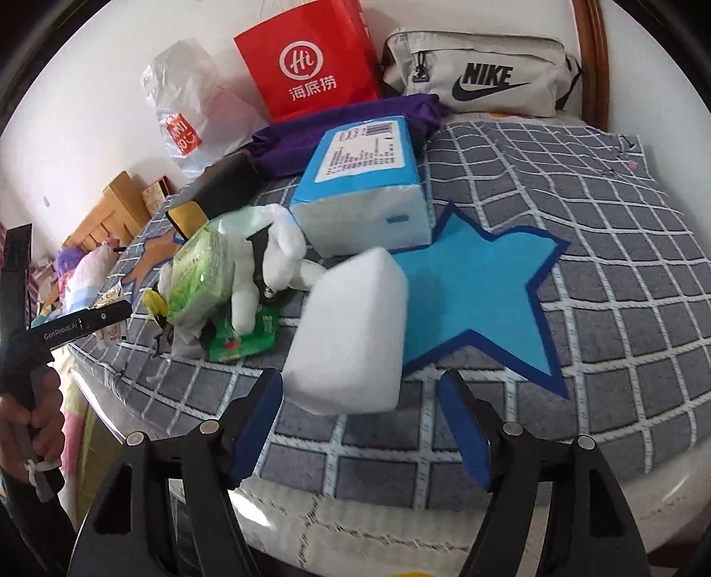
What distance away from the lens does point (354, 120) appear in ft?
1.364

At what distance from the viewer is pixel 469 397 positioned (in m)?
0.088

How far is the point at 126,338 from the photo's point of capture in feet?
0.774

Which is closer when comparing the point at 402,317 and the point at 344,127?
the point at 402,317

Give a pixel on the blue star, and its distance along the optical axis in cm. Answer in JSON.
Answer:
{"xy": [480, 297], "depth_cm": 15.0}

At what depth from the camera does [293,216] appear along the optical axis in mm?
197

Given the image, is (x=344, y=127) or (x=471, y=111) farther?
(x=471, y=111)

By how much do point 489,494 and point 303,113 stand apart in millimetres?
605

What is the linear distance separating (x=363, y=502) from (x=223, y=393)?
0.376 ft

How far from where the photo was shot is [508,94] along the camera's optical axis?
1.014 ft

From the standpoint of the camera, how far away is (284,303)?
191 mm

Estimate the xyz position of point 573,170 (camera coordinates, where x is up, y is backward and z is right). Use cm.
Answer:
(14.5, -20.6, 23.3)

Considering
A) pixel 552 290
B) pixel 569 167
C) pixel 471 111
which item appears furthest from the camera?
pixel 471 111

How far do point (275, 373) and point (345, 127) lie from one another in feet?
0.842

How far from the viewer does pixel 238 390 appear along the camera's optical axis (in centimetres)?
16.0

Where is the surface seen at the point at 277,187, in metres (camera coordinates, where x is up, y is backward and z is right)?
(0.148, -0.323, -0.109)

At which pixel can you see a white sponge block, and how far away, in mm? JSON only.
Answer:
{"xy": [350, 333], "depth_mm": 114}

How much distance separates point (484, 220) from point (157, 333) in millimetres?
318

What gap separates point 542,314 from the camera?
131 millimetres

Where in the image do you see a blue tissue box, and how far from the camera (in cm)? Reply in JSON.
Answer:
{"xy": [365, 187], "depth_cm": 16.1}
